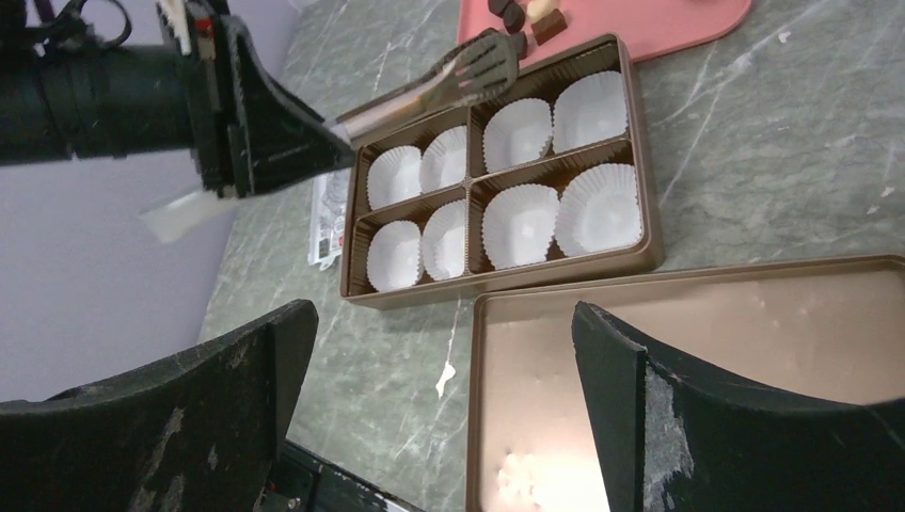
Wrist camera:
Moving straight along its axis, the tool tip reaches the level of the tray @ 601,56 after 321 mm.
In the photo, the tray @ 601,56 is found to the right of the gripper.
